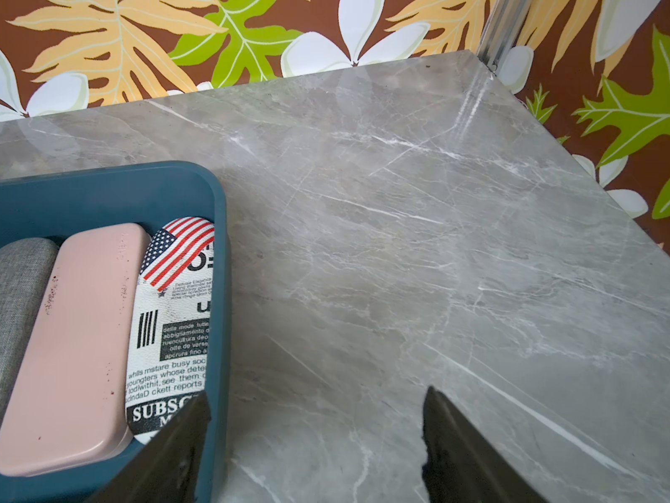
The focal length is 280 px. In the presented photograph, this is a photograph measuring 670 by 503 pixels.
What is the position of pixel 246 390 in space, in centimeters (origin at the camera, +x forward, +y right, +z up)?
(20.1, -6.6, -9.5)

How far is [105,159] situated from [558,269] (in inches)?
19.27

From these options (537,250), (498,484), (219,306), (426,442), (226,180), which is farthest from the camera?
(226,180)

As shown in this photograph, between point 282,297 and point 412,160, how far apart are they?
0.209 m

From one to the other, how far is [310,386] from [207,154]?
0.887 feet

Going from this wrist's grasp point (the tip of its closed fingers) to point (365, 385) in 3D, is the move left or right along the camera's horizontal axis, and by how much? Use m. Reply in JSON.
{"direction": "right", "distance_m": 0.030}

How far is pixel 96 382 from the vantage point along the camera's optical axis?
0.165 meters

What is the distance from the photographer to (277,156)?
32.8 cm

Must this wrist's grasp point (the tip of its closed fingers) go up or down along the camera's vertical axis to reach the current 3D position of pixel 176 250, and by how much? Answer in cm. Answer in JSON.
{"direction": "up", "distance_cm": 5.2}

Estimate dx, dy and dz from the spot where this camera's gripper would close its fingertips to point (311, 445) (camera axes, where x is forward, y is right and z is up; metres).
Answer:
(0.093, -0.008, -0.070)

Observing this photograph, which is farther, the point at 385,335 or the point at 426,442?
the point at 385,335

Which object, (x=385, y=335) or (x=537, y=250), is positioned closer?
(x=385, y=335)

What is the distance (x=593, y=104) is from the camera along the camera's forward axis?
375 millimetres

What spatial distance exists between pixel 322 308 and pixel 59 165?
36.0 centimetres

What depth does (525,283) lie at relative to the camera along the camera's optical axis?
10.09 inches

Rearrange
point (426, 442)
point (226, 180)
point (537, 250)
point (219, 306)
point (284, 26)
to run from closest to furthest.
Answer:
point (426, 442), point (219, 306), point (537, 250), point (226, 180), point (284, 26)

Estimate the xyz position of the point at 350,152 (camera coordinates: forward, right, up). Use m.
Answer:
(0.334, 0.016, 0.108)

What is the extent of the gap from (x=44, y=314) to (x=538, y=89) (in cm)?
62.4

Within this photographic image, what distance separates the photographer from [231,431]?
18.8 cm

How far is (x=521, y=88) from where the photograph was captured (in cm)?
46.9

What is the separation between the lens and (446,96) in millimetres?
395

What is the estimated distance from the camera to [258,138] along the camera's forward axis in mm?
343

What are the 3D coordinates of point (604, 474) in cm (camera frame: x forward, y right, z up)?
(19.1, 16.5, -12.9)

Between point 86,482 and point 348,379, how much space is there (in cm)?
18.0

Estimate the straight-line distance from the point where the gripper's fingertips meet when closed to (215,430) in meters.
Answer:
0.069

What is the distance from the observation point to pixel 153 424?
157 mm

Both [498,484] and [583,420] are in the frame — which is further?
[583,420]
